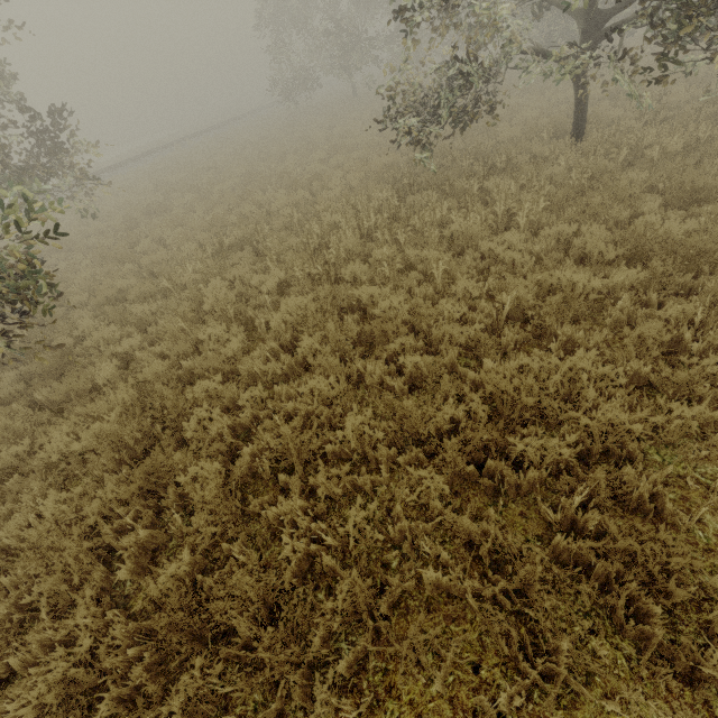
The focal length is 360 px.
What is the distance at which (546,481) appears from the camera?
3.54 meters

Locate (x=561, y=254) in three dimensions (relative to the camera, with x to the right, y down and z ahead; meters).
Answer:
(3.46, -1.79, 6.13)

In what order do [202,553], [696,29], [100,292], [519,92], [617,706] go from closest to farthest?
[617,706], [202,553], [696,29], [100,292], [519,92]

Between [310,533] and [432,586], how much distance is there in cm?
123

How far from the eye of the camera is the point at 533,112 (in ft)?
41.8

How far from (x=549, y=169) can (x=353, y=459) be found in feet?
27.9

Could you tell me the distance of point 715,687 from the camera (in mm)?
2375

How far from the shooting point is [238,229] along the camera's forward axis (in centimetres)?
955

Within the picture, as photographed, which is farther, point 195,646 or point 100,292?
point 100,292

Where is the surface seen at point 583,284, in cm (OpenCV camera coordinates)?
(331, -110, 528)

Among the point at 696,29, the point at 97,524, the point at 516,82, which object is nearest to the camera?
the point at 97,524

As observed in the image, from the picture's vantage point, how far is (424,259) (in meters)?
7.17

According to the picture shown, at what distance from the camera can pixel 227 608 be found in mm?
3088

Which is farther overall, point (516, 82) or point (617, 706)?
point (516, 82)

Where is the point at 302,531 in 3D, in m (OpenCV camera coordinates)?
(-0.56, 1.70, 3.54)

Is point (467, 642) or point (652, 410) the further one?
point (652, 410)

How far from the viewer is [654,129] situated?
8523 millimetres

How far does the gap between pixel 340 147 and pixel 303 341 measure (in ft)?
49.4

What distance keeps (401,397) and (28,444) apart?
5.48 metres

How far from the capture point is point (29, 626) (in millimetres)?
3660

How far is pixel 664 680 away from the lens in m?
2.45
